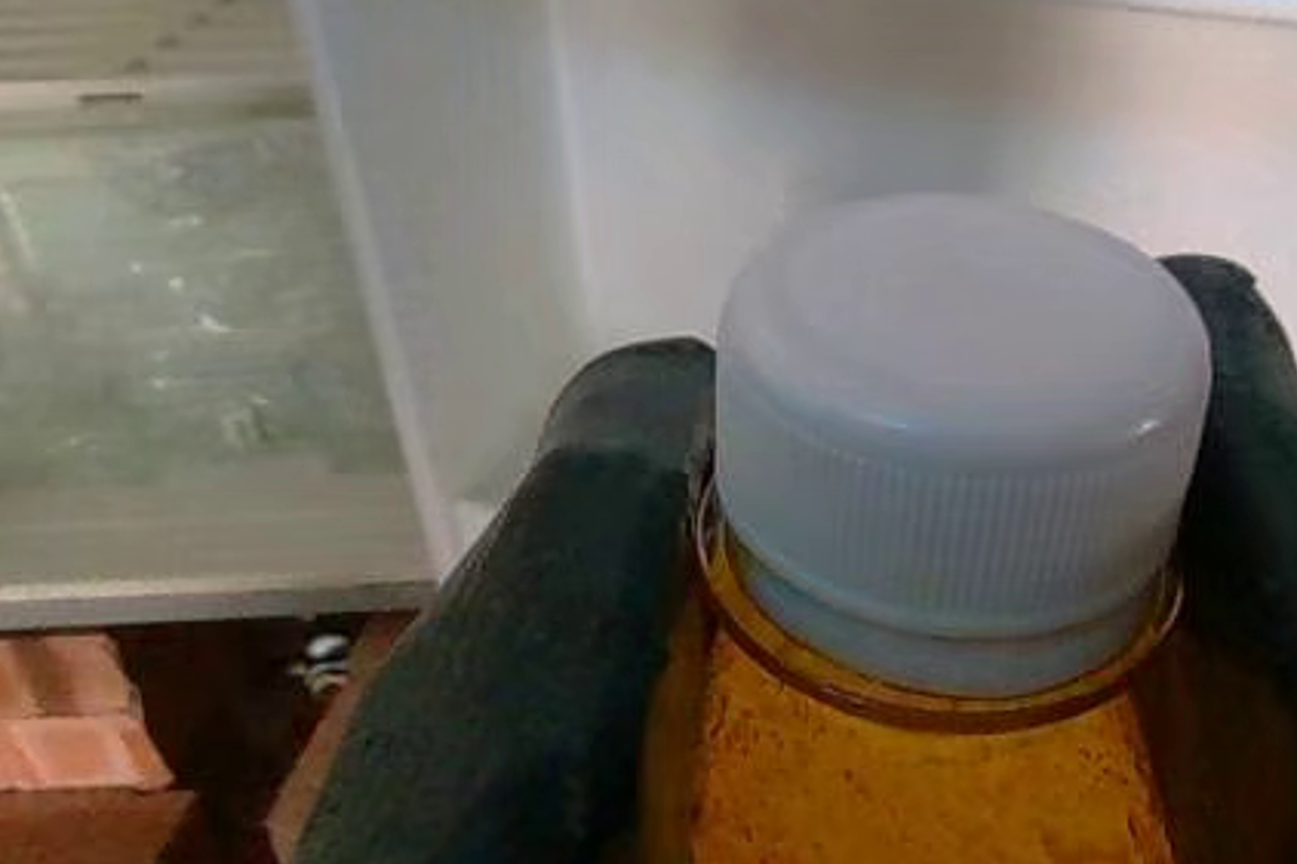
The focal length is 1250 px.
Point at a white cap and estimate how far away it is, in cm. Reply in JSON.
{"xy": [960, 401], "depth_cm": 6.3}
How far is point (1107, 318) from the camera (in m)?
0.07
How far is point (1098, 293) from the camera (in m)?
0.07
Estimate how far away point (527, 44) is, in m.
0.40
